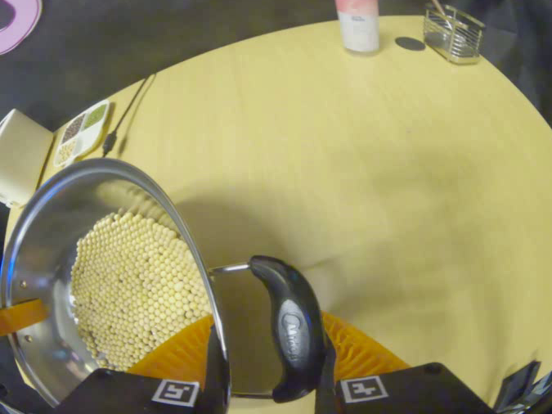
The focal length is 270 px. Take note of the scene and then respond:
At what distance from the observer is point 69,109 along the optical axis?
41.9cm

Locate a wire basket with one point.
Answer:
(454,33)

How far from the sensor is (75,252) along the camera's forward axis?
0.684ft

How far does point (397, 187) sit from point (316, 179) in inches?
2.80

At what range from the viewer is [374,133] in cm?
23.0

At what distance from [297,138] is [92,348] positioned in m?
0.32

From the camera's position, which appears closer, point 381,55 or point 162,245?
point 162,245

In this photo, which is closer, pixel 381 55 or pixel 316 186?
pixel 316 186

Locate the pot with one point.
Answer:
(38, 247)

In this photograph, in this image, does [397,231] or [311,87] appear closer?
[397,231]

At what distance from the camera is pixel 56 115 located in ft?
1.37

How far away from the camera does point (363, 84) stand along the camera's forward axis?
263mm

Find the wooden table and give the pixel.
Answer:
(392, 173)

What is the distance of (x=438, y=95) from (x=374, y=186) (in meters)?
0.17

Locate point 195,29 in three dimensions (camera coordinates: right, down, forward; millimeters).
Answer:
(-141, -363, 353)

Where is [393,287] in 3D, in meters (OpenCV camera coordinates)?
(0.087, 0.067, 0.171)

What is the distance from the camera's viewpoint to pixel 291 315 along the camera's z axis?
0.10 m

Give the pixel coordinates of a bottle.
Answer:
(356, 10)

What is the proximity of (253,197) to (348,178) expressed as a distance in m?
0.09

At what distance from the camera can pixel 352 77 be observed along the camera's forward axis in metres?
0.27

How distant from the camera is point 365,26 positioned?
0.790 feet
